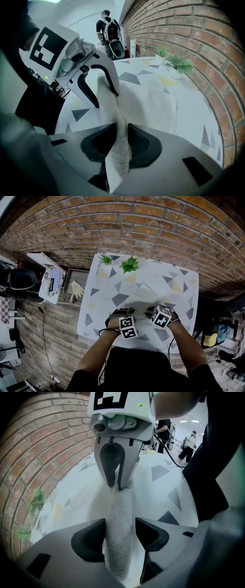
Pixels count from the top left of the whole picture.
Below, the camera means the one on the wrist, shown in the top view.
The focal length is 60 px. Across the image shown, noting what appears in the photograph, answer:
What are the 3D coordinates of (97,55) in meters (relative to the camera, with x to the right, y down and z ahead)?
(-0.050, -0.080, 0.093)

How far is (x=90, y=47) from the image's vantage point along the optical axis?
7.3 centimetres

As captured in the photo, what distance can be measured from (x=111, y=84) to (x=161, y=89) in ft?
0.53

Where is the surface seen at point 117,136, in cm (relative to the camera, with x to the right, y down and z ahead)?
(-1.2, 8.5, 10.8)

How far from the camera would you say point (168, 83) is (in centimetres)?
18.6

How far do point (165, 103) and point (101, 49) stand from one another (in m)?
2.40

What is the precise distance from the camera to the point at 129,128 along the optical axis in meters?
0.10

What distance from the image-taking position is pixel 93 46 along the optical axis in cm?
7.7

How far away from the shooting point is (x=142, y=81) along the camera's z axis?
20.7cm

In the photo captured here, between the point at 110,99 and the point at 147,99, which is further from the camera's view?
the point at 147,99

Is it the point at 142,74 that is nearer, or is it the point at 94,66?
the point at 94,66

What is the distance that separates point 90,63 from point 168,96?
222 mm

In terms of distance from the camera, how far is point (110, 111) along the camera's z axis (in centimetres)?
13.2

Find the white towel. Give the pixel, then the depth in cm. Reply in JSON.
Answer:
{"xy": [153, 103], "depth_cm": 14.9}

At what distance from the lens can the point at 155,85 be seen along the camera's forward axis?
18.9 cm

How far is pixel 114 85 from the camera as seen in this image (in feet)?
0.43

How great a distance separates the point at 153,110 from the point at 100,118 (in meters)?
0.14

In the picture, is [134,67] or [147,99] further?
[134,67]
